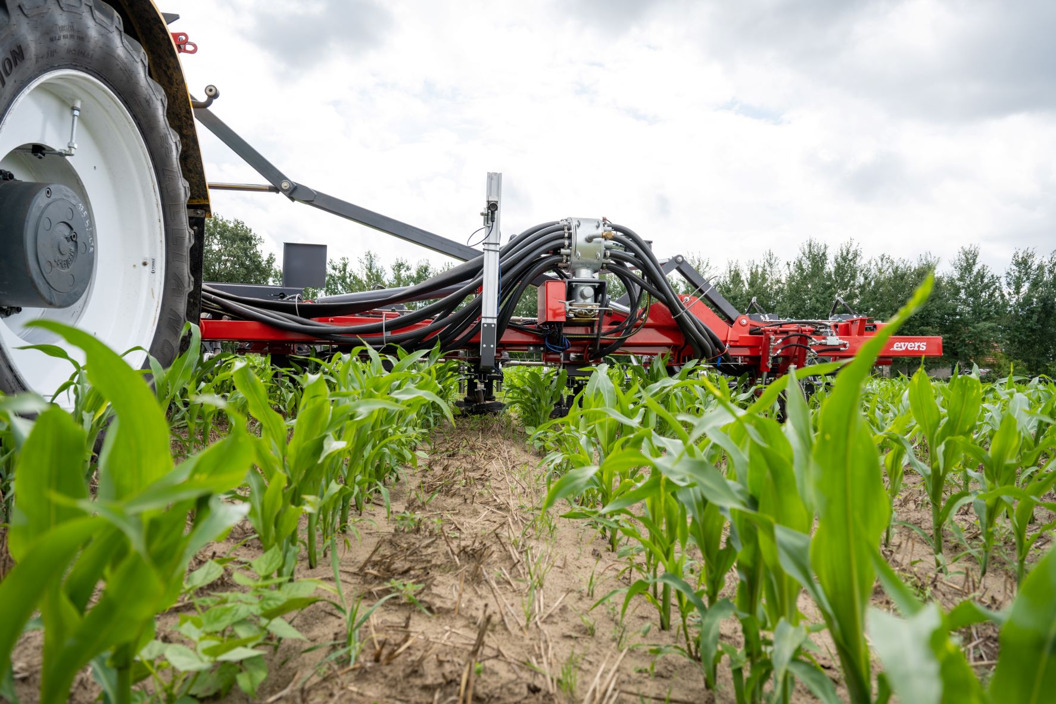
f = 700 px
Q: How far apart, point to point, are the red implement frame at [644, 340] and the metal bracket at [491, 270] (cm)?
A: 105 cm
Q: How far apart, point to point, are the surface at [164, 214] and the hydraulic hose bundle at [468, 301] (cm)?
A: 162 cm
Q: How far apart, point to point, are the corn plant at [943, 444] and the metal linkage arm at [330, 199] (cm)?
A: 280 cm
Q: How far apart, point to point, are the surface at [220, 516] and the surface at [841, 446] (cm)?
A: 97 cm
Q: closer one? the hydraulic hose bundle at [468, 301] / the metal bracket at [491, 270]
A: the metal bracket
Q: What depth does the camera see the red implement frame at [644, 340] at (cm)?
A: 372 cm
